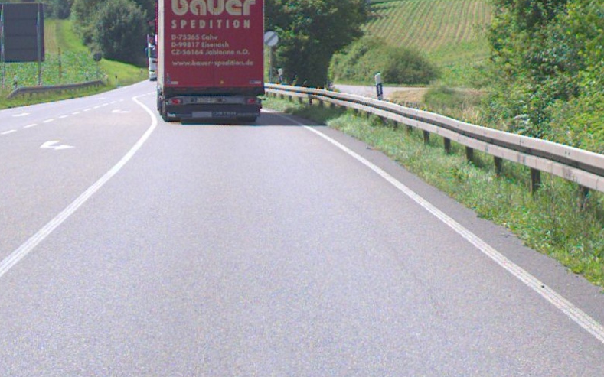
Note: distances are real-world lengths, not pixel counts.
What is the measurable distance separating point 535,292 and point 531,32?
44777mm

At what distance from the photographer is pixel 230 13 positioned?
6508 centimetres

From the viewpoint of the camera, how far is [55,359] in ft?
44.7

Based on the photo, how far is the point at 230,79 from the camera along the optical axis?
65.0 meters

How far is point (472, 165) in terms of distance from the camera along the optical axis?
35.3 m

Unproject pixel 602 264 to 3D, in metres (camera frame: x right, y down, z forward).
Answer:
(2.21, 0.56, 19.33)

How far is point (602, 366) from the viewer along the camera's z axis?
13.4m

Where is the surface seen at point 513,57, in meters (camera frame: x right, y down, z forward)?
(5.10, -3.13, 63.21)

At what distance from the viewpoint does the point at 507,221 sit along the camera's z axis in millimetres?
25685

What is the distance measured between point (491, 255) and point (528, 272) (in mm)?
1501

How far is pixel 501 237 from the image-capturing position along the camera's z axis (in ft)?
76.1

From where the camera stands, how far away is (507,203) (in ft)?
90.3

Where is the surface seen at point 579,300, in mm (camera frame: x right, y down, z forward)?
(1800, 722, 17038)

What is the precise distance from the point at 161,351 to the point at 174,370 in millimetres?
953

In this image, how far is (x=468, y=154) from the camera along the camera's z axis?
38839mm
